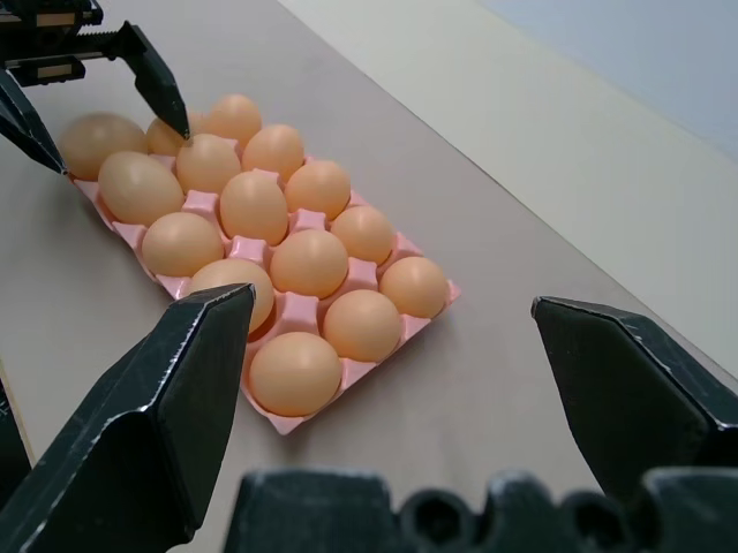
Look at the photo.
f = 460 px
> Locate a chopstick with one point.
No chopstick visible
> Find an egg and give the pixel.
<103, 141>
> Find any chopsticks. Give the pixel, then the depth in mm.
Chopsticks not found
